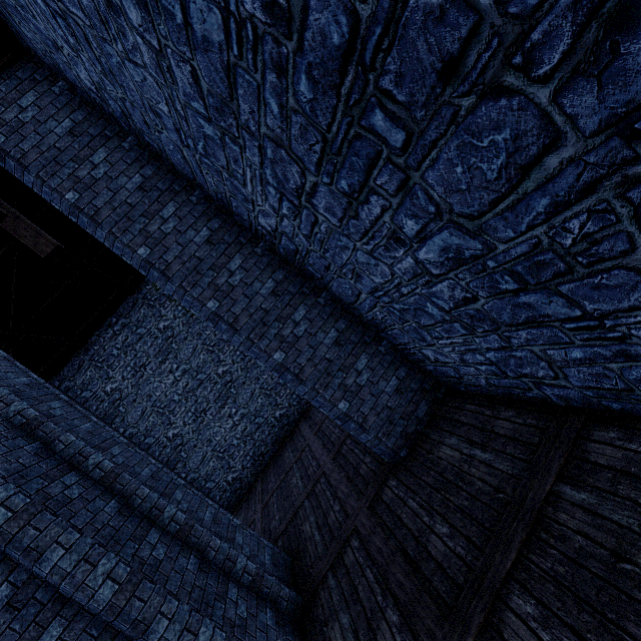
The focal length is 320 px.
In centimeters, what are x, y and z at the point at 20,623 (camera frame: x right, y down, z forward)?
(-362, 366, 387)

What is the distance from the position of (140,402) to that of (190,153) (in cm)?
1318

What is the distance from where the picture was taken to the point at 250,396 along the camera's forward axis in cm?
1548

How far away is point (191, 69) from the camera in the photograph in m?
3.05

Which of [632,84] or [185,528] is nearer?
[632,84]

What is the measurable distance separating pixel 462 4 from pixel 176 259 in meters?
5.35

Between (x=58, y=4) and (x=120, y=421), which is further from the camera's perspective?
(x=120, y=421)

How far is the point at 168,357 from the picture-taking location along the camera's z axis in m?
15.0

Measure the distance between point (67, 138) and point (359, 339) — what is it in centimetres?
629

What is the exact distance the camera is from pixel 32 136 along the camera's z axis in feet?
18.1

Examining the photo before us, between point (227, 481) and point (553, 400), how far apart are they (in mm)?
14554

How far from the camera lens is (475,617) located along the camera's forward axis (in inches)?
123

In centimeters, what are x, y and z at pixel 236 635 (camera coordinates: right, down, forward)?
(-112, 421, 428)

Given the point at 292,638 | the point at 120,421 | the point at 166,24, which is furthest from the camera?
the point at 120,421

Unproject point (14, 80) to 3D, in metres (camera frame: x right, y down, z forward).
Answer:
(-5.32, -4.17, 5.57)

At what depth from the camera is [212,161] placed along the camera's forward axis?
4500 millimetres

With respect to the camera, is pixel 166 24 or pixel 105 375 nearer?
pixel 166 24

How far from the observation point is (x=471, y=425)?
510 centimetres

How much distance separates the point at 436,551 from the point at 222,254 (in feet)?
18.2

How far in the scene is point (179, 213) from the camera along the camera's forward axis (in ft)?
19.1

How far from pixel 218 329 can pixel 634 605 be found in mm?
5760

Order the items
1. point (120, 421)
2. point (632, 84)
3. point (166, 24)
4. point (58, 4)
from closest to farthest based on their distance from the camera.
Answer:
point (632, 84) < point (166, 24) < point (58, 4) < point (120, 421)

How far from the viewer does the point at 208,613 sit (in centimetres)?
429
